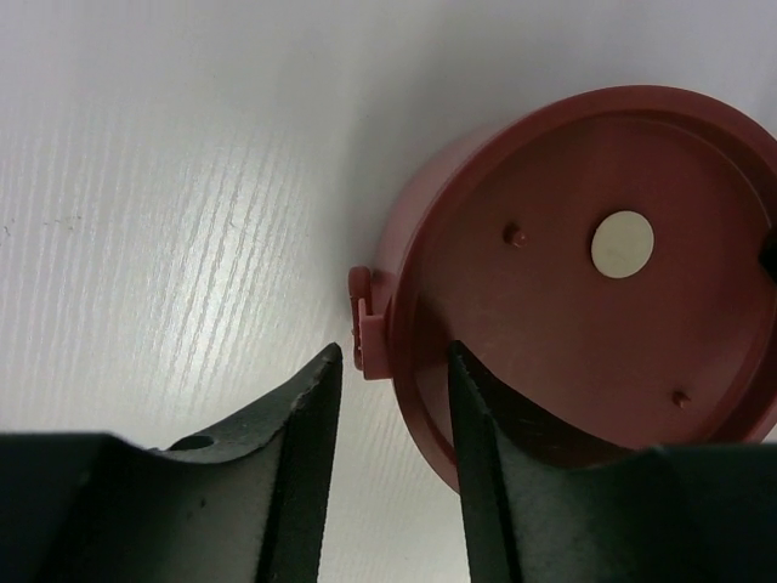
the red lid at (657,355) camera depth (cm) = 15.9
the red lid at (657,355) left/right from fingers (cm; count right as positive) = 9.0
